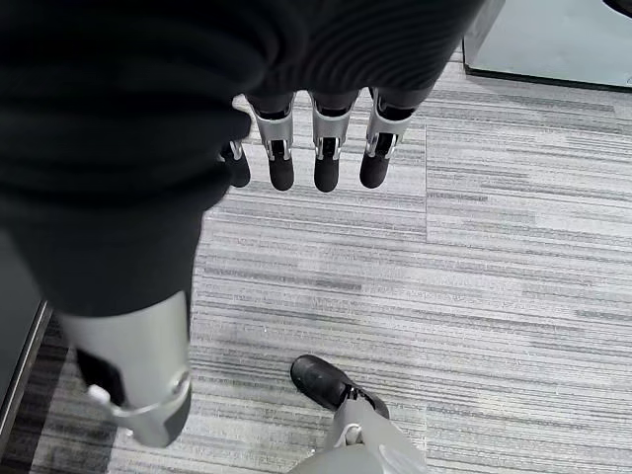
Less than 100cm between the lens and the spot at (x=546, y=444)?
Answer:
yes
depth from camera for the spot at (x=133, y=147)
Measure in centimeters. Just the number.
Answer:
5.0
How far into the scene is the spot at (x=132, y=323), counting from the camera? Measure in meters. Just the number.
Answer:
0.064
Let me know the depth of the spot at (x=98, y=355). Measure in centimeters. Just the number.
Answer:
6.3
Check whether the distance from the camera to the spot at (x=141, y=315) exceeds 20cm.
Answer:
no
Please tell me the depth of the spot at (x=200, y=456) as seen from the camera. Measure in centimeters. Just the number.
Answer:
52.6
